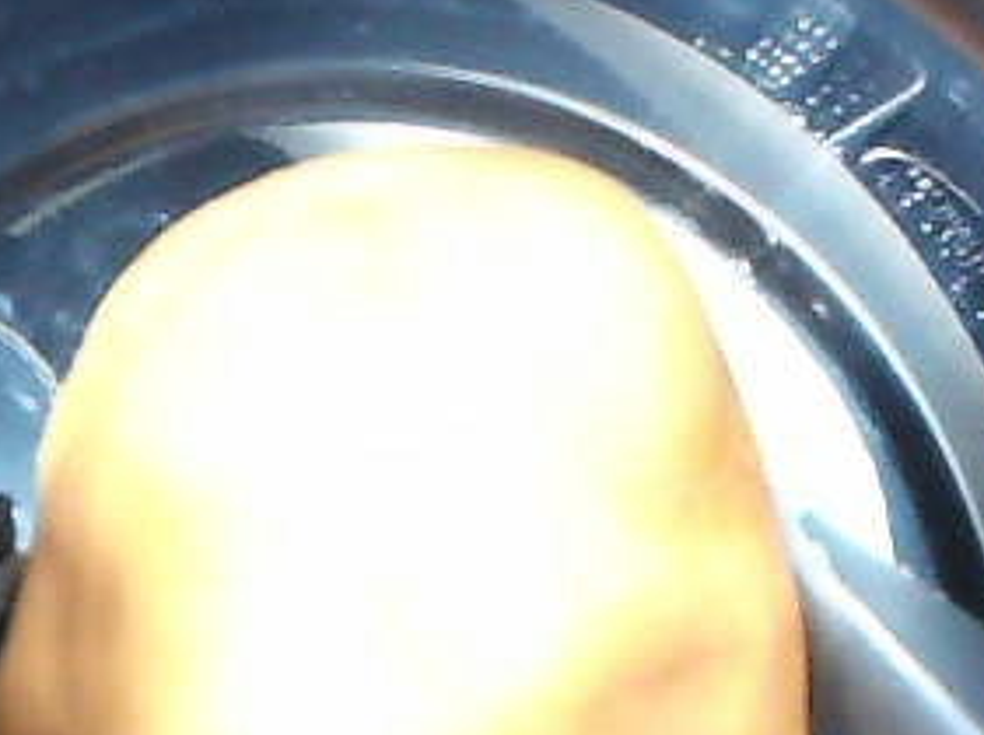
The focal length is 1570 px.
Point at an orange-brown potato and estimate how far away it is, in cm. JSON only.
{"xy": [407, 631], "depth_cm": 9.4}
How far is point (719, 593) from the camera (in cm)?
10.3
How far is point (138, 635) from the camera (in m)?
0.10
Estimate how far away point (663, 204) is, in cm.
17.2
